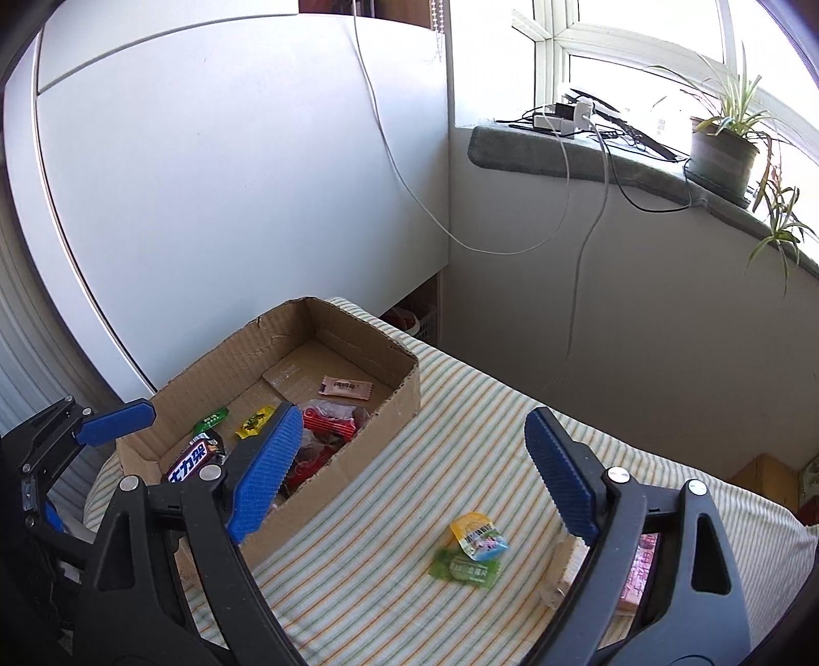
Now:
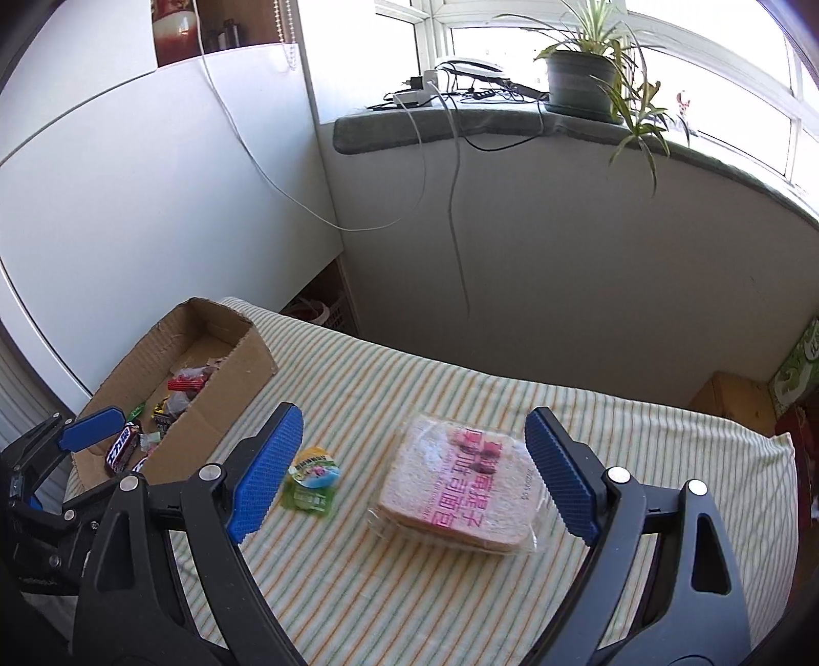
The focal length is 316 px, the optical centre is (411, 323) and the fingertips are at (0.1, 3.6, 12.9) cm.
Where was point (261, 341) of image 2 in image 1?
[417, 379]
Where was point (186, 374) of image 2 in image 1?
[324, 412]
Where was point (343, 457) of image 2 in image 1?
[506, 525]
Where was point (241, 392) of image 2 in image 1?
[384, 435]
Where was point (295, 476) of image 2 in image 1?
[467, 550]
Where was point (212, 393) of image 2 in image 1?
[361, 441]
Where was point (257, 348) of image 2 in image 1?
[413, 387]
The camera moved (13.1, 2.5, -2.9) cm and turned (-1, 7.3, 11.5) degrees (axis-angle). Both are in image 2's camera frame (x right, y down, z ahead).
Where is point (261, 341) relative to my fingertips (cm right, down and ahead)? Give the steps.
Same point in image 1: (417, 379)
Lens distortion: too large to triangulate
Depth: about 28.8 cm
Right of the camera: about -14.9 cm
Down from the camera: about 1.8 cm
Offset = (right, down, depth) - fingertips = (-14.9, 1.8, 28.8) - (0.1, 3.6, 12.9) = (-15.0, -1.8, 15.9) cm
Between the fingers? no
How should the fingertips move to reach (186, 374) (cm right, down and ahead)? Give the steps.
Same point in image 1: (324, 412)
Lens distortion: too large to triangulate
Depth: about 23.3 cm
Right of the camera: about -20.6 cm
Down from the camera: about 4.7 cm
Offset = (right, down, depth) - fingertips = (-20.6, 4.7, 23.3) - (0.1, 3.6, 12.9) = (-20.7, 1.1, 10.4) cm
Between the fingers? no
